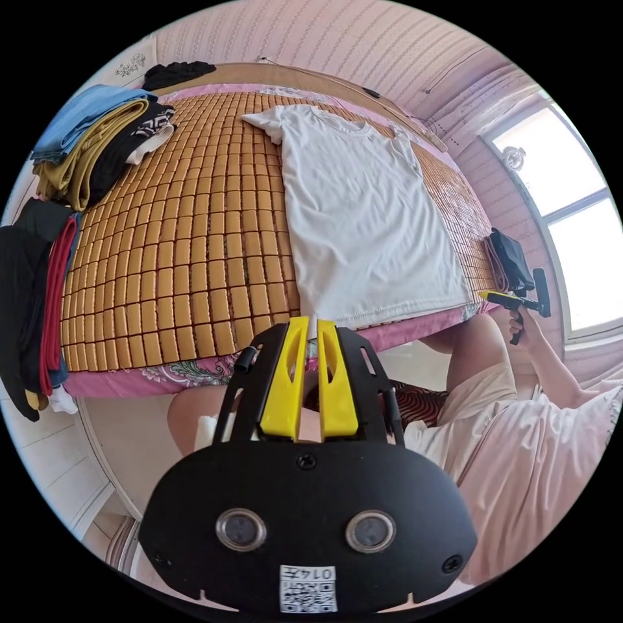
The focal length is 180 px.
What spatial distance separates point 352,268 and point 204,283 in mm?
209

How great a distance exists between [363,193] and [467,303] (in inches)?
15.19

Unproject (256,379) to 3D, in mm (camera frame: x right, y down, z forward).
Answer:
(-25, 27, 76)

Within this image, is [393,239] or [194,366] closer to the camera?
[194,366]

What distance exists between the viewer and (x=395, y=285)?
296 mm

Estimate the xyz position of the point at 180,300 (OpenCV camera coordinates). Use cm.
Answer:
(-16.5, -2.2, 18.9)

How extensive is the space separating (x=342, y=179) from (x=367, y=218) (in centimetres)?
10.4

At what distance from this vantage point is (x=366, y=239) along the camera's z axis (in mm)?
294

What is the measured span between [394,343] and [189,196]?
1.397 ft

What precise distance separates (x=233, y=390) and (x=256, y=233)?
0.224 m

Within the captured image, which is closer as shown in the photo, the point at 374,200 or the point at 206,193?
the point at 206,193

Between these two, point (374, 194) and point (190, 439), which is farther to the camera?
point (374, 194)

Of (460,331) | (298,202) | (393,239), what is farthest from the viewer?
(460,331)

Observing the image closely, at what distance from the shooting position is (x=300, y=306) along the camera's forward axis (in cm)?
23.9

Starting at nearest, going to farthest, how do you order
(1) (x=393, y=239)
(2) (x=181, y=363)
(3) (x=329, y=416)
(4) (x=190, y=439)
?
1. (3) (x=329, y=416)
2. (4) (x=190, y=439)
3. (2) (x=181, y=363)
4. (1) (x=393, y=239)

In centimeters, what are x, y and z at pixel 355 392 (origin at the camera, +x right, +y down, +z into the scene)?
(1.8, 3.2, 7.3)

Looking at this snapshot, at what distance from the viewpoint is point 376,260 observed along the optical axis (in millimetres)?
291

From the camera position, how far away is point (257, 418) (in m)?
0.062

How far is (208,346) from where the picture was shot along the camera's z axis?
0.193m

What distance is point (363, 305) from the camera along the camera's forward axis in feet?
0.868

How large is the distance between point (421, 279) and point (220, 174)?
0.418m

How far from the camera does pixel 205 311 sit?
0.197 metres

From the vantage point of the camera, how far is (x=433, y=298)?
1.088 ft
